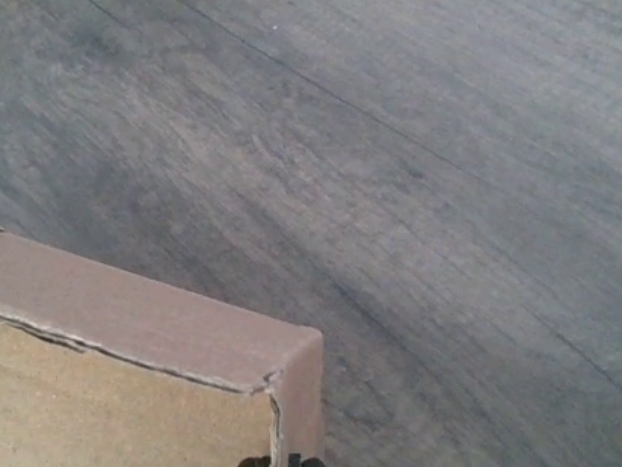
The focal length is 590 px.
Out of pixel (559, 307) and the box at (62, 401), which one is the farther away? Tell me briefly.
Pixel (559, 307) is further.

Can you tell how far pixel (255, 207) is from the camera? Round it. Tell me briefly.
The camera is 10 inches from pixel (255, 207).

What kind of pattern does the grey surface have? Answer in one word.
Woodgrain

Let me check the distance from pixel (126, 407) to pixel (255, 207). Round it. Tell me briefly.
I'd say 5 inches.

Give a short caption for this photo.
Corner of a cardboard box on a grey surface

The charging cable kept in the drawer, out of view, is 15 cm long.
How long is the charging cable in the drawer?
15 cm

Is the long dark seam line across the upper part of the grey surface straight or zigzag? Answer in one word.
Straight

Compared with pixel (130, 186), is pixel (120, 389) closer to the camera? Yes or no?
Yes

